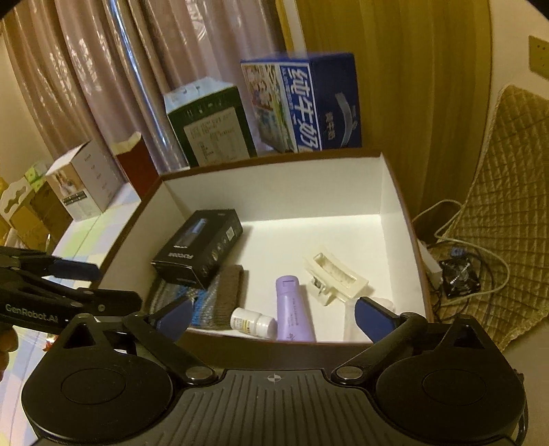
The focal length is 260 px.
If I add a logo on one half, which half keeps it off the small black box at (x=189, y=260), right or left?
right
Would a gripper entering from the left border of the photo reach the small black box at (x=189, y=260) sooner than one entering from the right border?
yes
